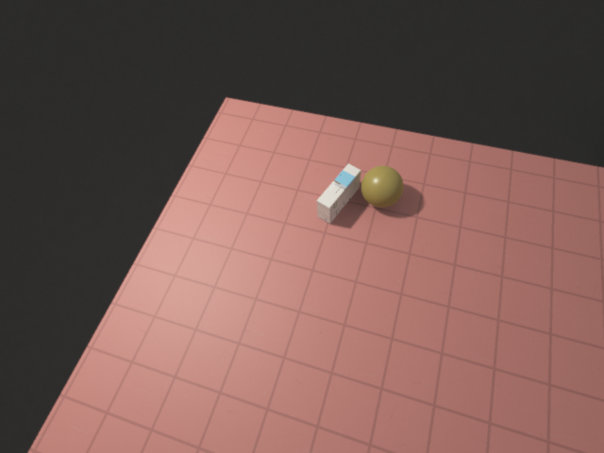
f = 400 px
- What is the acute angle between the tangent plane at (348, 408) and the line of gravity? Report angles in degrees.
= 90
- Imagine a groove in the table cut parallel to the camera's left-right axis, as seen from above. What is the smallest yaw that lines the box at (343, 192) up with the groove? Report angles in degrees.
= 53
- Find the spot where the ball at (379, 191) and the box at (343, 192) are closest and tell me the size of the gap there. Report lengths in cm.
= 0.6
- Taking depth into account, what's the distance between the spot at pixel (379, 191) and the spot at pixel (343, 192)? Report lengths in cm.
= 4.8
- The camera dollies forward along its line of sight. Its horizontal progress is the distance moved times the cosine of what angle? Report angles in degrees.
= 60
